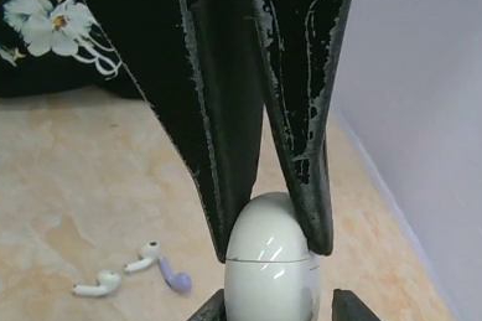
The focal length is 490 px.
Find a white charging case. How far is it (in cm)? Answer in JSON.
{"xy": [270, 290], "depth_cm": 12.0}
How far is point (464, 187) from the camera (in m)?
0.65
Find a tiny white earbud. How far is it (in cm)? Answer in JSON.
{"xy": [149, 253], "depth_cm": 36.5}
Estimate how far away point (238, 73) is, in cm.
11.6
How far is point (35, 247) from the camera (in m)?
0.32
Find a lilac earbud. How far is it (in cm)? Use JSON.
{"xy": [180, 281], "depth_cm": 36.7}
